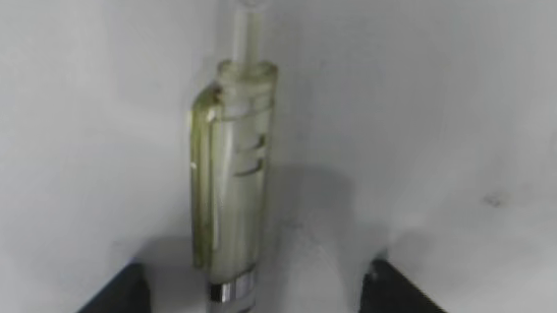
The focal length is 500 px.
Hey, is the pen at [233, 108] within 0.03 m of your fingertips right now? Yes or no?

No.

